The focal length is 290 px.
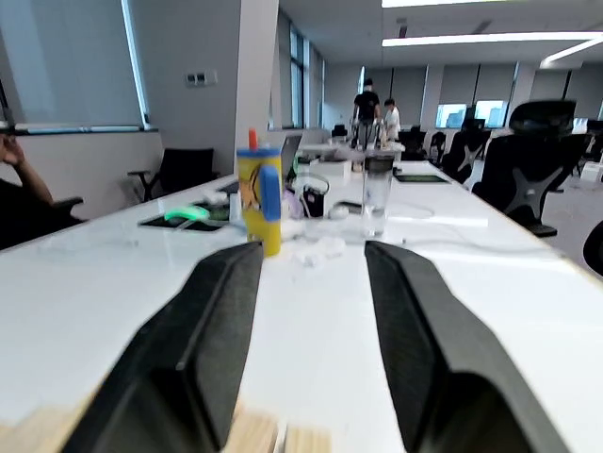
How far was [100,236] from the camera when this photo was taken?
699 mm

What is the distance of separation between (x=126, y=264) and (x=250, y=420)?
0.451 m

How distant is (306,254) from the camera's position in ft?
1.932

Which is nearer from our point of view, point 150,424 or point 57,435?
point 150,424

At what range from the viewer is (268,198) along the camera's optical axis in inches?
19.58

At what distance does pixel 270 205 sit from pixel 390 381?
0.449 m

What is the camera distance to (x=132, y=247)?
2.079 ft

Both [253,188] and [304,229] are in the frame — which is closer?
[253,188]

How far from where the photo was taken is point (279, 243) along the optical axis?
1.960ft

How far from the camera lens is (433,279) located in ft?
0.220

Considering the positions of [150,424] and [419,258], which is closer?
[150,424]

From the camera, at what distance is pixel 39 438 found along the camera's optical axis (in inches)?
8.19

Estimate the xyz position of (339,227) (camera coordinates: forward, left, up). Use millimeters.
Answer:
(750, -89, 32)

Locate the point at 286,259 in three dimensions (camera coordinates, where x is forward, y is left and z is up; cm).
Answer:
(57.6, 3.8, -3.8)

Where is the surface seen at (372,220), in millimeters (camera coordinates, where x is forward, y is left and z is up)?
(663, -156, 46)

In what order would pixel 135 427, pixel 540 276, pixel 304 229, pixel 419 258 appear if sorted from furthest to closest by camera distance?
pixel 304 229 → pixel 540 276 → pixel 419 258 → pixel 135 427

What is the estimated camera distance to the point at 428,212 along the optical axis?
86.6 cm

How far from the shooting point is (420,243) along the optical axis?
64.4 cm

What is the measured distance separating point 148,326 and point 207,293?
13 mm

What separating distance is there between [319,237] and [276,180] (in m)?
0.231

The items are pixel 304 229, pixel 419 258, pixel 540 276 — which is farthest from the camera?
pixel 304 229

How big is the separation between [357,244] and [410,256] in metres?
0.570
